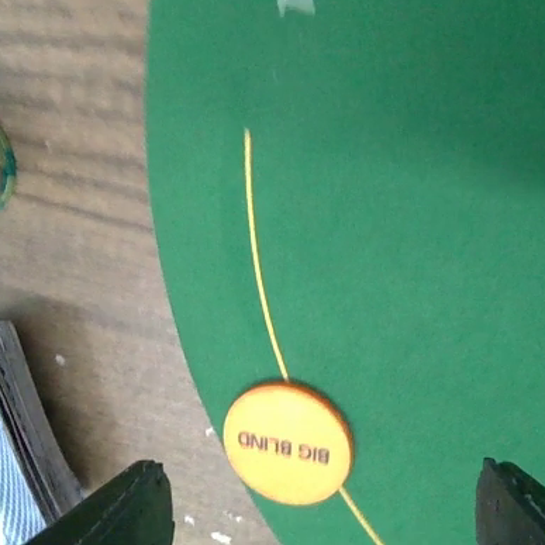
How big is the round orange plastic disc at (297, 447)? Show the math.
Physical span ≈ 4.8 cm
Edge pixels: (228, 413), (349, 473)
Span in pixels = √((349 - 228)² + (473 - 413)²) = 135 px
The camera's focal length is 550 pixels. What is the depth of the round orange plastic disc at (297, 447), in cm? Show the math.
Distance from the camera = focal length · physical span / span in pixels = 550 · 4.8 / 135 = 19.6 cm
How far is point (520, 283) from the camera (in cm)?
16.1
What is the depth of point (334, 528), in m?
0.21
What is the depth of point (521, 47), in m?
0.14
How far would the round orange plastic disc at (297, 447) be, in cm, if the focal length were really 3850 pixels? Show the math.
Distance from the camera = focal length · physical span / span in pixels = 3850 · 4.8 / 135 = 136.9 cm
